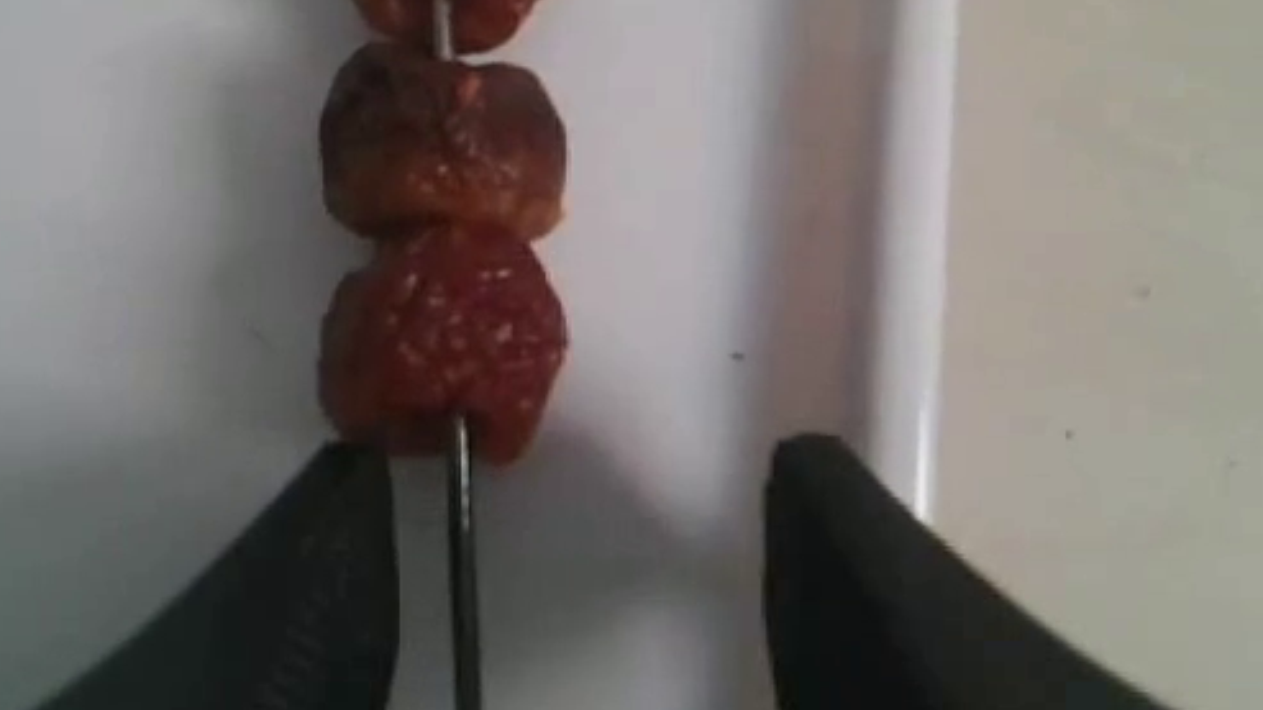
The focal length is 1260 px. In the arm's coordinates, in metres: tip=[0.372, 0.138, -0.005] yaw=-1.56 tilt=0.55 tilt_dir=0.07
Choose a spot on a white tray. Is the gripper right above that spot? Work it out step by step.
White tray: pixel (52, 37)
Going straight down, the gripper lands at: (585, 527)
Error right in the picture ≈ -0.063 m
Error up in the picture ≈ 0.054 m
Picture right, in the arm's axes = (cos(yaw), sin(yaw)) = (cos(-1.56), sin(-1.56)) = (0.011, -1.000)
Picture up, in the arm's axes = (-sin(yaw), cos(yaw)) = (1.000, 0.011)
Move = error right · picture right + error up · picture up = -0.063 · (0.011, -1.000) + 0.054 · (1.000, 0.011) = (0.053, 0.064) m
Goal = tip + move = (0.372, 0.138) + (0.053, 0.064) = (0.425, 0.202) m
Distance to move = √(0.053² + 0.064²) = 0.083 m
Lined up (within 0.02 m)? 0.083 ≥ 0.02, so no
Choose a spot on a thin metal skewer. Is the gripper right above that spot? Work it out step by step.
Thin metal skewer: pixel (457, 524)
Going straight down, the gripper lands at: (585, 527)
Error right in the picture ≈ -0.012 m
Error up in the picture ≈ 0.001 m
Picture right, in the arm's axes = (cos(yaw), sin(yaw)) = (cos(-1.56), sin(-1.56)) = (0.011, -1.000)
Picture up, in the arm's axes = (-sin(yaw), cos(yaw)) = (1.000, 0.011)
Move = error right · picture right + error up · picture up = -0.012 · (0.011, -1.000) + 0.001 · (1.000, 0.011) = (0.001, 0.012) m
Goal = tip + move = (0.372, 0.138) + (0.001, 0.012) = (0.373, 0.150) m
Distance to move = √(0.001² + 0.012²) = 0.012 m
Lined up (within 0.02 m)? 0.012 < 0.02, so yes
